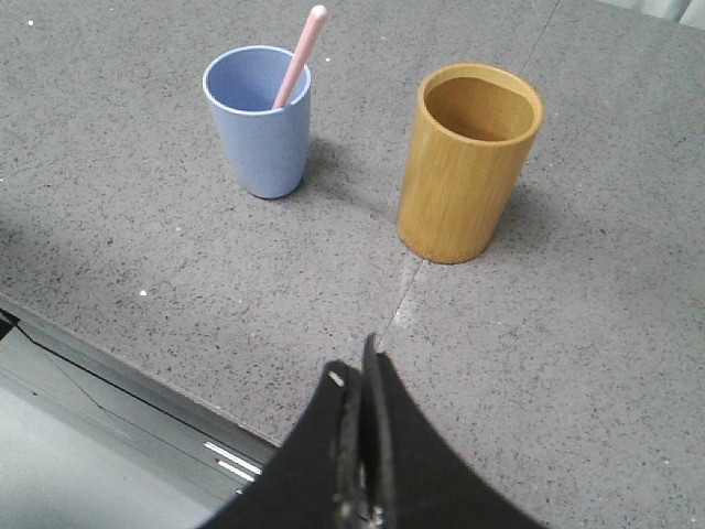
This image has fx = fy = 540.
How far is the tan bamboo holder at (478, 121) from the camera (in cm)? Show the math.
Real size ≈ 14.6 cm
Edges: (415, 252), (496, 69)
Size in the image = √((496 - 415)² + (252 - 69)²) = 200 px
Depth = focal length × real size / size in the image = 540 × 14.6 / 200 = 39.4 cm
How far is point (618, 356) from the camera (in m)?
0.393
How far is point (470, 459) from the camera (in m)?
0.349
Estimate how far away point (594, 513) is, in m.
0.333
